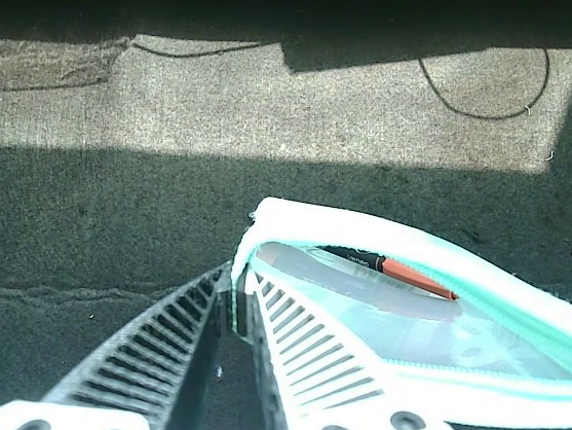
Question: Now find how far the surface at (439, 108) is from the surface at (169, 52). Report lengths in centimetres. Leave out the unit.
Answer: 14.4

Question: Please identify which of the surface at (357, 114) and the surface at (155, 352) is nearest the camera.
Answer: surface at (155, 352)

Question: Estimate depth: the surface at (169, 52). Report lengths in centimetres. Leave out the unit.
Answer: 24.8

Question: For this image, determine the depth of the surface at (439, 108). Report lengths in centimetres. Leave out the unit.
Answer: 23.7

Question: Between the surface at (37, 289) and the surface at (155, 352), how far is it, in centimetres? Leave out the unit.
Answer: 17.9

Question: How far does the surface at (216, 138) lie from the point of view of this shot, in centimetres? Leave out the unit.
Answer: 24.1

